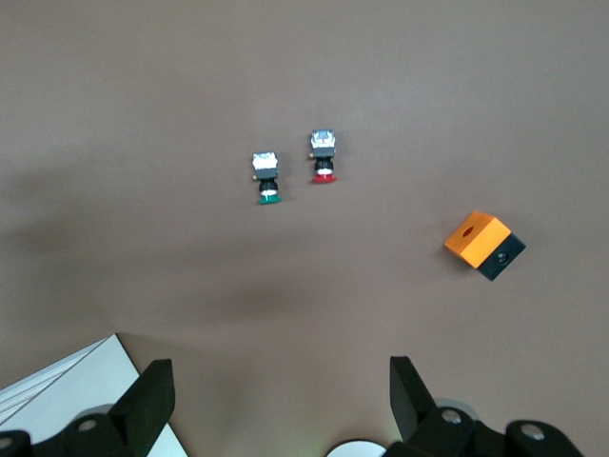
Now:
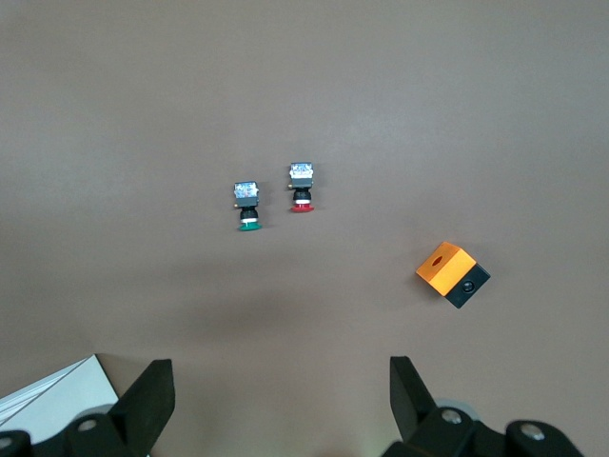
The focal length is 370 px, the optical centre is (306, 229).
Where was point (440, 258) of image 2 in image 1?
[470, 229]
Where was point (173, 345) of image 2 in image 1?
[192, 325]
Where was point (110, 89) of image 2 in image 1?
[119, 57]
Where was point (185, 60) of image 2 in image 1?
[196, 22]
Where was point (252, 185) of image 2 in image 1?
[271, 155]
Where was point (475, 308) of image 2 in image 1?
[509, 280]
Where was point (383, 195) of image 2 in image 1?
[409, 163]
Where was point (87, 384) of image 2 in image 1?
[109, 362]
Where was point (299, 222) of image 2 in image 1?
[321, 193]
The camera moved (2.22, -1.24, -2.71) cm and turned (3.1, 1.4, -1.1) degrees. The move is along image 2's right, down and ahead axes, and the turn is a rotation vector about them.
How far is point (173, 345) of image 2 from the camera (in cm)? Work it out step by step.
Match in image 1: (192, 325)
Lens distortion: small
Corrected for the turn = (192, 325) rotated by (-3.1, -1.4, 1.1) degrees = (178, 345)
Parallax in x = 178 - 173 = 5 px, too small to triangulate
Estimated depth: about 66.0 cm
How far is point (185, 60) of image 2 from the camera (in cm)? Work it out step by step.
Match in image 1: (196, 22)
Lens distortion: small
Corrected for the turn = (196, 22) rotated by (-3.1, -1.4, 1.1) degrees = (193, 44)
Parallax in y = 44 - 60 = -16 px
Pixels from centre = 44 - 229 = -185 px
Depth = (focal length * move down - pixels from centre * move ahead) / parallax = (370 * (-1.24) - (-185) * (-2.71)) / (-16) = (-458.8 - 501.35) / (-16) = -960.15 / (-16) = 60.0 cm
